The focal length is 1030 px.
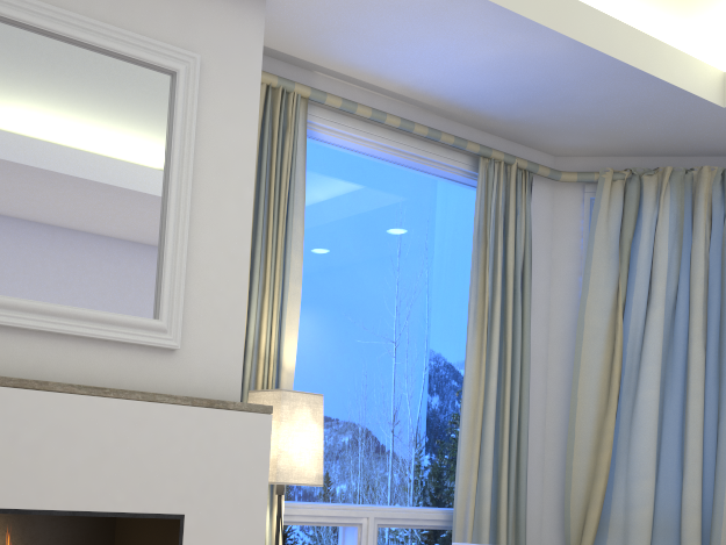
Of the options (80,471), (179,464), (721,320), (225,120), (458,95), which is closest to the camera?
(80,471)

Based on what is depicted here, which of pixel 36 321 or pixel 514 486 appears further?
pixel 514 486

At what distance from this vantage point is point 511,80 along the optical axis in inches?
163

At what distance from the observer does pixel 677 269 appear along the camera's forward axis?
185 inches

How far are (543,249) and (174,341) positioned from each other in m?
2.25

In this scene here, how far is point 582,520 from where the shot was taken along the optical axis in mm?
4542

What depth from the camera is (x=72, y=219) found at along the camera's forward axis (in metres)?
3.01

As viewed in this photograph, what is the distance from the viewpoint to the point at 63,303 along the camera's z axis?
295 cm

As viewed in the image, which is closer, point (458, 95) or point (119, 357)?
point (119, 357)

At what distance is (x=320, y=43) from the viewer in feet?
12.8

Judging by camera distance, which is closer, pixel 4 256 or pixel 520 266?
pixel 4 256

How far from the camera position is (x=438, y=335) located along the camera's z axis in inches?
177

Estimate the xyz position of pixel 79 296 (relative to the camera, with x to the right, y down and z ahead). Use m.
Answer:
(-0.83, 0.07, 2.99)

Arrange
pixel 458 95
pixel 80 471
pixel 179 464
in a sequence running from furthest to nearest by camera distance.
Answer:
pixel 458 95, pixel 179 464, pixel 80 471

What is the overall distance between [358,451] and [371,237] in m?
0.89

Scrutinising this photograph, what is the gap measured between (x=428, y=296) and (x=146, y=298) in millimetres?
1654

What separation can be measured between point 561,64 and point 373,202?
93 cm

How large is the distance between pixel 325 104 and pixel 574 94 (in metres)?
1.01

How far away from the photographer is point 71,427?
2817 mm

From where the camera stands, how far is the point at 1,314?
282cm

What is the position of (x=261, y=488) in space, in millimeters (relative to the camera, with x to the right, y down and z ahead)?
(-317, 677, 3173)

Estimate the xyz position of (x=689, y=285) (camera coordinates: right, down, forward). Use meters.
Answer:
(1.46, 0.06, 4.67)

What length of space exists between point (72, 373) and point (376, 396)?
1587mm
